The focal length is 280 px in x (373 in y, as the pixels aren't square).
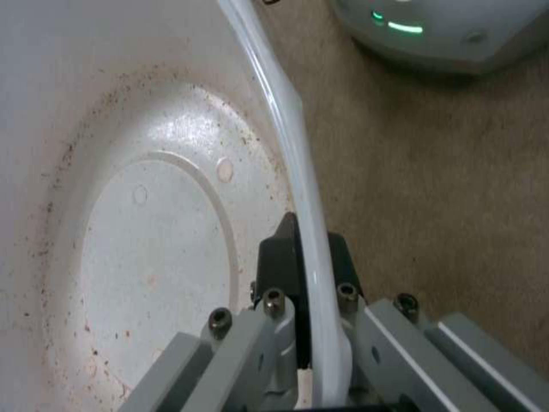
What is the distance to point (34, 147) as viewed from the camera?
7.32 inches

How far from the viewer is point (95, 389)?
0.189 m

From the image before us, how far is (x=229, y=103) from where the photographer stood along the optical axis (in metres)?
0.181

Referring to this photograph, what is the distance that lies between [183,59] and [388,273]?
0.615 meters

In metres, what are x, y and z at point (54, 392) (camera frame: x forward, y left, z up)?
(0.187, 0.148, -0.094)

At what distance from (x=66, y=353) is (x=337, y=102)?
2.140 feet

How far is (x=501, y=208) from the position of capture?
0.558 meters

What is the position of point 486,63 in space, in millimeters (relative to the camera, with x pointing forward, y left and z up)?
(495, -377, 191)

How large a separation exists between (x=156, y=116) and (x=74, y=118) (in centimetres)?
5.7

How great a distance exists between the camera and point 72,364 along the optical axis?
0.194 meters

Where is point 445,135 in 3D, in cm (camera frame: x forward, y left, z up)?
(59.8, -36.8, 11.4)

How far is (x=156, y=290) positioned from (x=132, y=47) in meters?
0.121

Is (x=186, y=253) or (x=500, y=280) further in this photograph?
(x=500, y=280)

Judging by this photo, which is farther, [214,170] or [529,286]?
[529,286]

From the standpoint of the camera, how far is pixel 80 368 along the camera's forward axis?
0.635 ft

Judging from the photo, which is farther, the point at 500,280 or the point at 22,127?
the point at 500,280

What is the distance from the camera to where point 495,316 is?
57.0 cm

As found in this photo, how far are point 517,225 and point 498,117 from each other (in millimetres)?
164

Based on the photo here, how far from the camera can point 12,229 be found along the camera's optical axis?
19.0 cm

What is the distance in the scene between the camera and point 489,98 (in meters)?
0.560

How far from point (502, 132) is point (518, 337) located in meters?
0.309
